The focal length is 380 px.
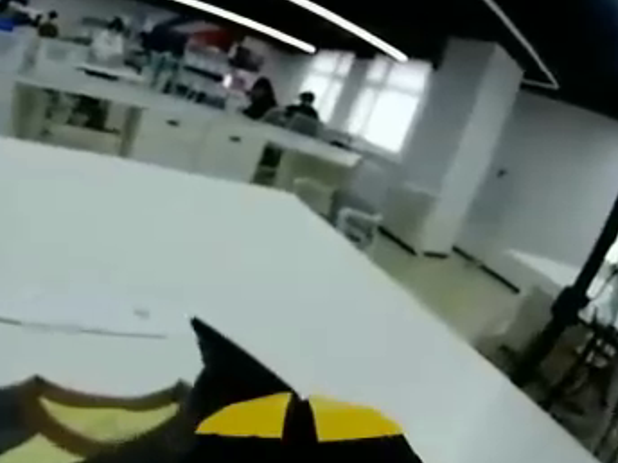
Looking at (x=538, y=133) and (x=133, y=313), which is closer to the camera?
(x=133, y=313)

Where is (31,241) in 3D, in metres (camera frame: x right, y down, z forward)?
(-0.325, 0.010, 0.362)

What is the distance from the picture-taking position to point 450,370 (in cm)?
45.3

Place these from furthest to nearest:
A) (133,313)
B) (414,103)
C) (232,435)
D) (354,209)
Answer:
(414,103) → (354,209) → (133,313) → (232,435)

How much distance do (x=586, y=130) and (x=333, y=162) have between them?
302.9cm

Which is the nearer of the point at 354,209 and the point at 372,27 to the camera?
the point at 354,209

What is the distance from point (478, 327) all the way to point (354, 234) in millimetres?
1363

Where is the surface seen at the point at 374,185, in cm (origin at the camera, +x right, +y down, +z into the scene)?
(41.9, -29.3, 240.4)

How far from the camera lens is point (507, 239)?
13.185 ft

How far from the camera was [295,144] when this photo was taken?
105.16 inches

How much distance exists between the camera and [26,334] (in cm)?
24.2

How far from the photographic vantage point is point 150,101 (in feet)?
6.72

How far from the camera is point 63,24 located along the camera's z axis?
3800 millimetres

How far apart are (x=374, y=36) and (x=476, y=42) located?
1479 mm

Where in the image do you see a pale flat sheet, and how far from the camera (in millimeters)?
[47, 309], 281 millimeters

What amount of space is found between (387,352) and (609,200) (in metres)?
4.03

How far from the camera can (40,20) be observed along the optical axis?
3.58m

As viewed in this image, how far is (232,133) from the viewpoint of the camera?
2287 millimetres
